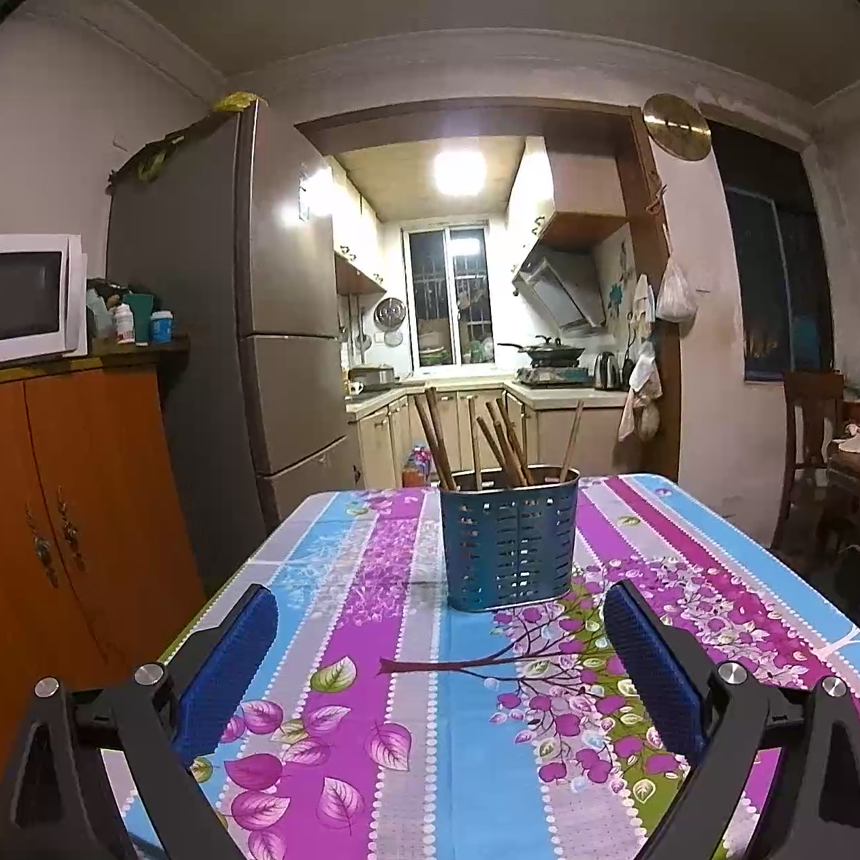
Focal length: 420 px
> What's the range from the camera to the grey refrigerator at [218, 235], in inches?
About 33.6 in.
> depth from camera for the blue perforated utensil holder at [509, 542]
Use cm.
Maybe 42.9 cm.
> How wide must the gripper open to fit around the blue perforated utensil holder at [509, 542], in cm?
14.3 cm, roughly.
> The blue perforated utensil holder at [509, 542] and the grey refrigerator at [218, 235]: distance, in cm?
That's roughly 101.9 cm.
